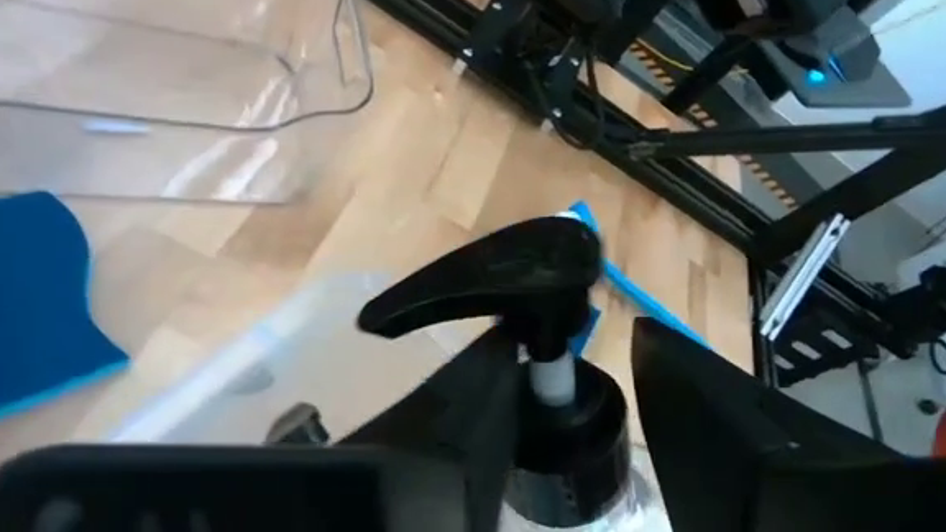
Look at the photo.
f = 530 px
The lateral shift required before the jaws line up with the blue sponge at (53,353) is 23.7 centimeters to the left.
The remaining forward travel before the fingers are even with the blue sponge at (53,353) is 12.4 centimeters.
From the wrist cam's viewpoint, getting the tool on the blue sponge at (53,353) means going down.
